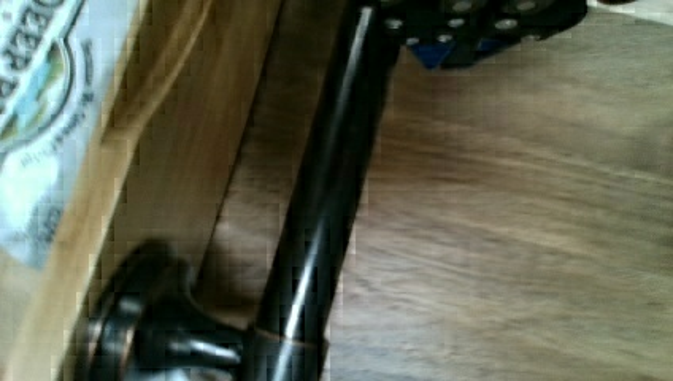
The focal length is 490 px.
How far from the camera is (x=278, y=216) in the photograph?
222 millimetres

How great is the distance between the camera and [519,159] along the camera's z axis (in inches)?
8.81

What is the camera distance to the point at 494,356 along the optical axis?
21.1 cm

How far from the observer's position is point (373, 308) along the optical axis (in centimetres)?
21.4

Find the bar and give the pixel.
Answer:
(326,197)

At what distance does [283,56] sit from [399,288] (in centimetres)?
12.1

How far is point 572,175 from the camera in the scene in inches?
8.75

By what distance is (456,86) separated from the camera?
229 mm

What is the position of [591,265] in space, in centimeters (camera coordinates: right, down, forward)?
(10.9, 3.5, 21.6)

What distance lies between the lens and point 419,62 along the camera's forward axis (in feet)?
0.758

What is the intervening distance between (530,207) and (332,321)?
10.2 centimetres

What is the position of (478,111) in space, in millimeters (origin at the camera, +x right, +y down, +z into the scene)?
(62, -34, 227)

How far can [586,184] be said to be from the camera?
221mm

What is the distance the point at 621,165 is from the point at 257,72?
17.0 centimetres
